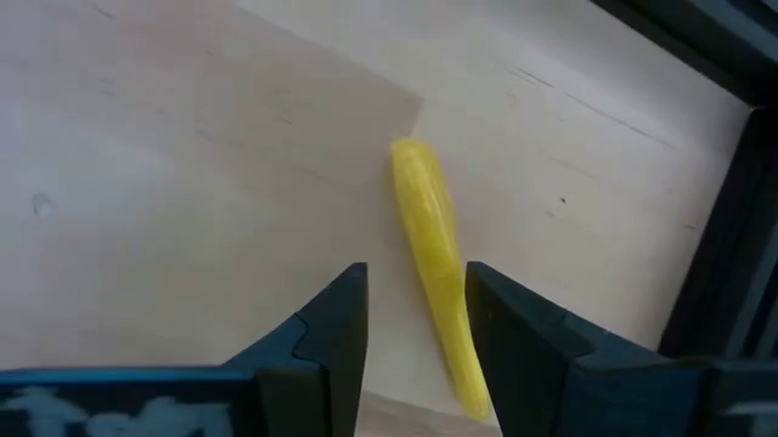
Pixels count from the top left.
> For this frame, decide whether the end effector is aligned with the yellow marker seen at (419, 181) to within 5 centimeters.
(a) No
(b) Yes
(b) Yes
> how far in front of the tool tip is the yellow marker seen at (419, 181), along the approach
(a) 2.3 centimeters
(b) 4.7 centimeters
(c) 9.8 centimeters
(a) 2.3 centimeters
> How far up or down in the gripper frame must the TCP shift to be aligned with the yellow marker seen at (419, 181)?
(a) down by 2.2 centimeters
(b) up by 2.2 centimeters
(b) up by 2.2 centimeters
